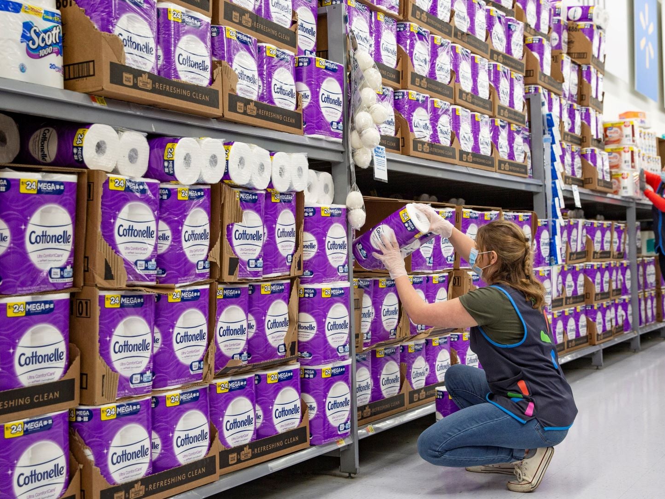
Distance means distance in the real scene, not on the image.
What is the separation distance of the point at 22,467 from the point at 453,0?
10.0ft

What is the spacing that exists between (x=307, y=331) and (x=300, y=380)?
0.19 metres

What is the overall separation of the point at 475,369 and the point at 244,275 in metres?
1.18

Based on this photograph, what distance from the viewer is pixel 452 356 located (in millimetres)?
3543

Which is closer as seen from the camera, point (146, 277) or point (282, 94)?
point (146, 277)

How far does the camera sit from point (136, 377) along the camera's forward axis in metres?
1.89

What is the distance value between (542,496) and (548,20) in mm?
3612

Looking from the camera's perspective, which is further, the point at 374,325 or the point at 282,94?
the point at 374,325

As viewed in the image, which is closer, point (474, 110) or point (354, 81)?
point (354, 81)

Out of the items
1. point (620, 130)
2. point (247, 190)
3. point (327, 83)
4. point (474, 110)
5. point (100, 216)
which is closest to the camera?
point (100, 216)

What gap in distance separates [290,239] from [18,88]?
106 cm

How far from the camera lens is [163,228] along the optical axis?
1996 mm

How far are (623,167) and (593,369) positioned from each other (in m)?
1.87

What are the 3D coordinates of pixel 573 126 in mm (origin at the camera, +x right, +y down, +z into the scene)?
(1831, -935, 5258)

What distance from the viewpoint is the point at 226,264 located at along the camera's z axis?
2173 mm

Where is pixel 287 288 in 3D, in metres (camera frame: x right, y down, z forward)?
(-0.16, 0.14, 2.45)

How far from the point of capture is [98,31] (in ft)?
5.85

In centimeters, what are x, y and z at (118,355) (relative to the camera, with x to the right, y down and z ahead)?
(-56, 28, 184)

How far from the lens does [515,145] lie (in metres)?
4.30

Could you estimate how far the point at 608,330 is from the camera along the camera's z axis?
5.57 metres

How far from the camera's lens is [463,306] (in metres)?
2.51

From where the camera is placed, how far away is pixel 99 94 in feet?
6.01

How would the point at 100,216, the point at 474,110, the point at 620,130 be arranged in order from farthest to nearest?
the point at 620,130, the point at 474,110, the point at 100,216
